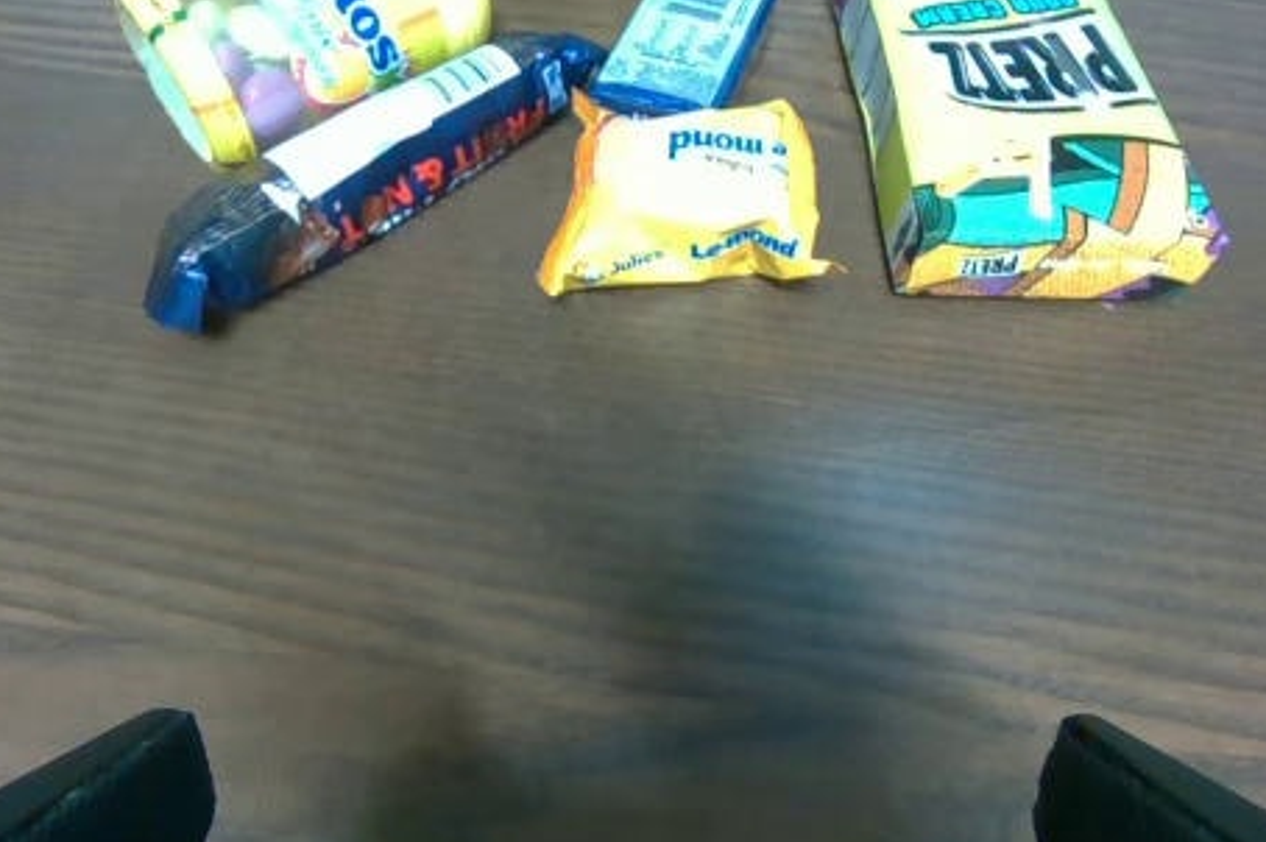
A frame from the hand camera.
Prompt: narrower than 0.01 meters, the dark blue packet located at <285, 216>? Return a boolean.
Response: false

